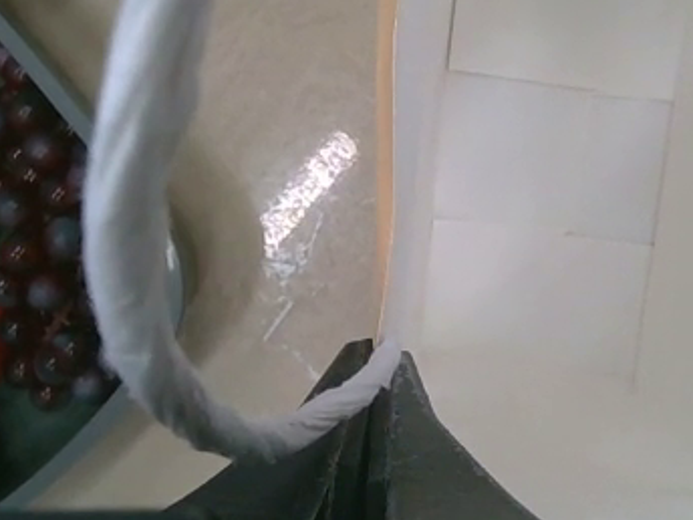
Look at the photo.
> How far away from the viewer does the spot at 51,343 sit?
0.379 m
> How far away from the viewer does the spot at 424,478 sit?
0.084 m
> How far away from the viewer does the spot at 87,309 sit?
0.375 m
